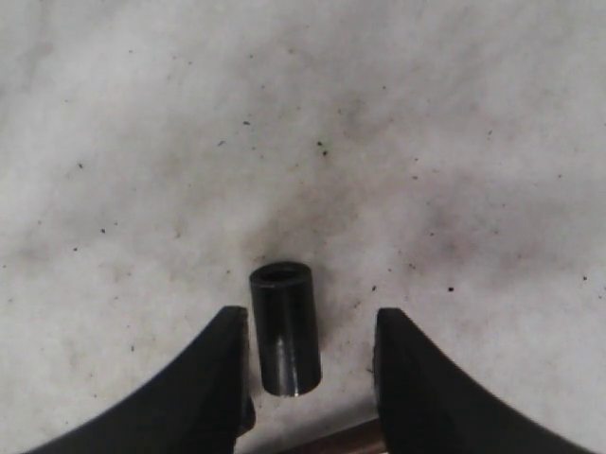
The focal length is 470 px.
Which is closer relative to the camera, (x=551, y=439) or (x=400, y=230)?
(x=551, y=439)

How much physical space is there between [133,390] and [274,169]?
0.279ft

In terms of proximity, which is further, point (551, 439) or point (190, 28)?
point (190, 28)

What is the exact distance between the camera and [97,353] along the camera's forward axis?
148mm

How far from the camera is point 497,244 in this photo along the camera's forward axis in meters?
0.145

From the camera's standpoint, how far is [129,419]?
0.222 ft

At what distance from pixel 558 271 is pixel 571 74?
2.35 inches

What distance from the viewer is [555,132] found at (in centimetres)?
13.7

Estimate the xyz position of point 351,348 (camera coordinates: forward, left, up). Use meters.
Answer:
(0.151, -0.015, -0.046)

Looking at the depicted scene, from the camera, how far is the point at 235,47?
0.129m

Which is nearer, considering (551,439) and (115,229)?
(551,439)

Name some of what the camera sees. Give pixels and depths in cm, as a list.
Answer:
- black sleeve (283, 331): 13.3 cm

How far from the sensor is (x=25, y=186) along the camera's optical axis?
136 mm

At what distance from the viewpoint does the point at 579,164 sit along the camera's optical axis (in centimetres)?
14.0

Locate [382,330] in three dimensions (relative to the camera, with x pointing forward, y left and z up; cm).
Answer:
(10.8, -1.8, -2.9)

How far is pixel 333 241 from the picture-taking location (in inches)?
5.62

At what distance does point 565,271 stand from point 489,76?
66mm

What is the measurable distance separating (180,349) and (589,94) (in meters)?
0.144
